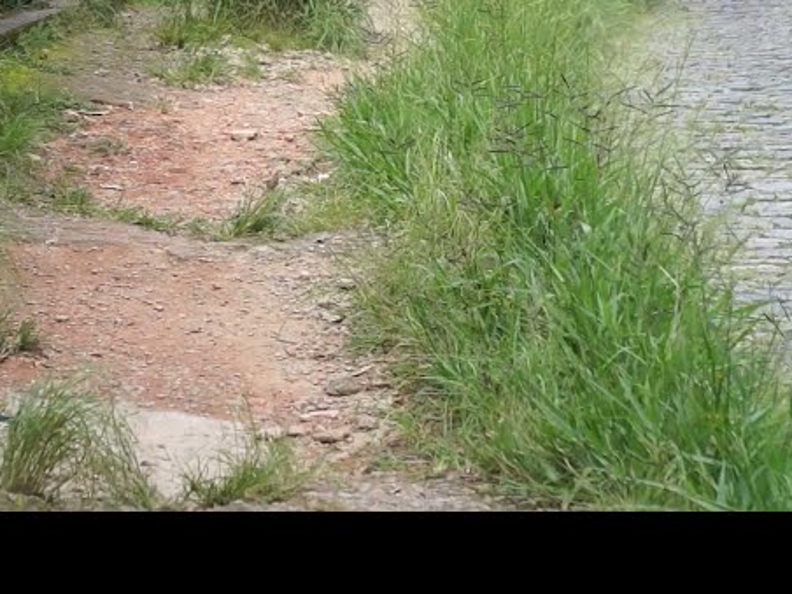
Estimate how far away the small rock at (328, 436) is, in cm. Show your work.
Edge pixels: (312, 437), (349, 436)
Actual span ≈ 10.5 cm
Apparent span = √((349 − 312)² + (437 − 436)²) = 37 px
Focal length ≈ 1400 px
Distance = focal length × actual span / apparent span = 1400 × 10.5 / 37 = 397.3 cm
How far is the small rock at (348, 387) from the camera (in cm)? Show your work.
Edge pixels: (324, 389), (367, 384)
Actual span ≈ 12.8 cm
Apparent span = √((367 − 324)² + (389 − 384)²) = 43 px
Distance = focal length × actual span / apparent span = 1400 × 12.8 / 43 = 416.7 cm
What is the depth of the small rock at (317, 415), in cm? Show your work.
Edge pixels: (299, 415), (339, 413)
Actual span ≈ 11.6 cm
Apparent span = √((339 − 299)² + (415 − 413)²) = 40 px
Distance = focal length × actual span / apparent span = 1400 × 11.6 / 40 = 406.0 cm
